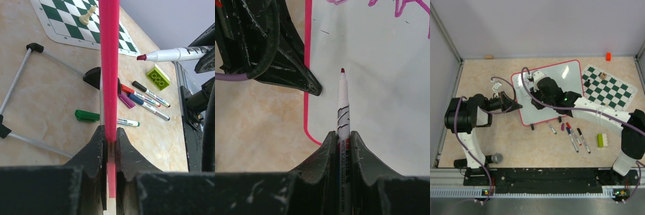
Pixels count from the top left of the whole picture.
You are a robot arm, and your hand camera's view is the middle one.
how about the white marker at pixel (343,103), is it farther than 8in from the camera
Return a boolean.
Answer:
False
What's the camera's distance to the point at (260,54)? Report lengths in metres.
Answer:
0.217m
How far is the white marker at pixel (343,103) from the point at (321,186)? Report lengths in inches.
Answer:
4.3in
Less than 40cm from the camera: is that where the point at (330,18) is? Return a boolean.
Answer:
True
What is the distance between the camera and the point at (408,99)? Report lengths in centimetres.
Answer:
17.4cm
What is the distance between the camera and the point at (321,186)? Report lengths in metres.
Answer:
0.042m
